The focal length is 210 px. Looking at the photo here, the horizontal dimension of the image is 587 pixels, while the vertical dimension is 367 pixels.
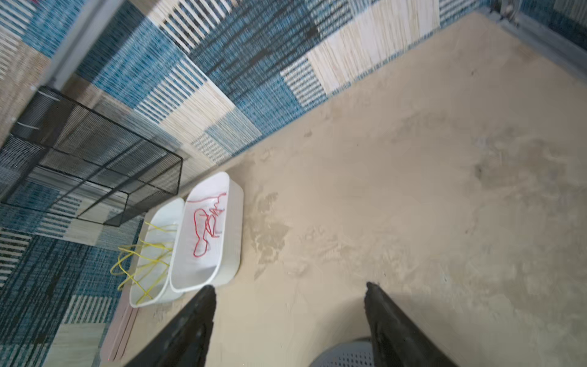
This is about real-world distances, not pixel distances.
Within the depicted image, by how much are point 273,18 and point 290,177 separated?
0.977 feet

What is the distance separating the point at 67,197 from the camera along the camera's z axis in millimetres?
696

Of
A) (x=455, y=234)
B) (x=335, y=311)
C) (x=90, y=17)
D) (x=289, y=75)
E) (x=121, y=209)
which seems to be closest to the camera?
(x=455, y=234)

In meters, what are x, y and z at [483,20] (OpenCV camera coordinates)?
(0.347, -0.271, 0.370)

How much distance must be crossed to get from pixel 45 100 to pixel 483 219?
789 mm

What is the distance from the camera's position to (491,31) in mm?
354

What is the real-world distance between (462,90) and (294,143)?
12.82 inches

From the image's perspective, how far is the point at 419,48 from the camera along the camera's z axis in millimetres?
421

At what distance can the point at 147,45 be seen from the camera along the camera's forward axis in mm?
416

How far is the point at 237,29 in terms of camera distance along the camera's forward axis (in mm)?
409

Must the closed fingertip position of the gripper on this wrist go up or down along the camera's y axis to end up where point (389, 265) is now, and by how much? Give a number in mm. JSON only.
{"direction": "down", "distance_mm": 61}

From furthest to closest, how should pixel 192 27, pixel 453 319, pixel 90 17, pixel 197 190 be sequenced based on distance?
1. pixel 197 190
2. pixel 192 27
3. pixel 90 17
4. pixel 453 319

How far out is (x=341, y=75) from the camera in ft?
1.63

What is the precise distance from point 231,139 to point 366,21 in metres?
0.43

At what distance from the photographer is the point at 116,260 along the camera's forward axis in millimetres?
747

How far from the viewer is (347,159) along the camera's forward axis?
40.3 cm

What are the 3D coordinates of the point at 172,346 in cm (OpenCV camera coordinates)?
(-3.5, 4.6, 6.2)

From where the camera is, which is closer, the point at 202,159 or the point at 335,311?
the point at 335,311

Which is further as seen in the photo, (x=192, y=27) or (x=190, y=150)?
(x=190, y=150)

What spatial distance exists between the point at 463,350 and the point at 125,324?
0.73m

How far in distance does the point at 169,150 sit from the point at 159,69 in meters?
0.21

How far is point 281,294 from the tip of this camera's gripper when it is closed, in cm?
29.9

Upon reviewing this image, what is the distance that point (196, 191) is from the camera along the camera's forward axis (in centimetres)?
55.0

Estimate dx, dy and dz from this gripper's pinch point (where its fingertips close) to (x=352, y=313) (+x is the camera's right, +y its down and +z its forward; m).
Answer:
(0.090, 0.124, 0.197)

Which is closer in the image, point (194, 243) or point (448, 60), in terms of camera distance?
point (448, 60)

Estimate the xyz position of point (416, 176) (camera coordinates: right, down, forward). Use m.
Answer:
(0.197, -0.007, 0.321)

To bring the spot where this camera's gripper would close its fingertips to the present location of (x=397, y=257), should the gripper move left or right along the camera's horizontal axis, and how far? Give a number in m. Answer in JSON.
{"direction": "right", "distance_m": 0.152}
